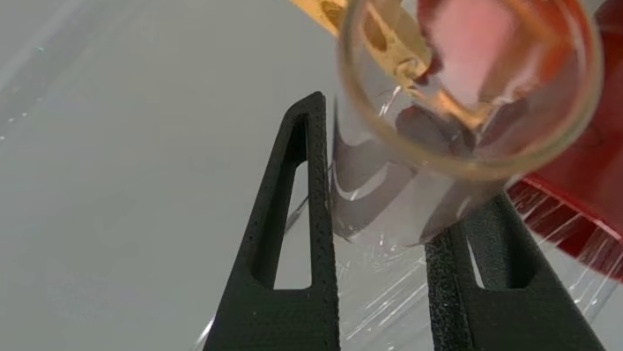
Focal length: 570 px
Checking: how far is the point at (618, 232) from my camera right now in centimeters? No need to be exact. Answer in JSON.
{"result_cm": 18}
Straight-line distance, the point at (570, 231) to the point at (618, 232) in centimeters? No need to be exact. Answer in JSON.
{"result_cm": 7}
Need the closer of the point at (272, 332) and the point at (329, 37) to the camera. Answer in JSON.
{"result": "point at (272, 332)"}
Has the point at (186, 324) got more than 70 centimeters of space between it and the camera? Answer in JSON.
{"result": false}
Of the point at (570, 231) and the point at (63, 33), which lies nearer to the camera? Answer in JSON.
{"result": "point at (570, 231)"}
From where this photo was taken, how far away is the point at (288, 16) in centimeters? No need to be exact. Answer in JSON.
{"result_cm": 39}
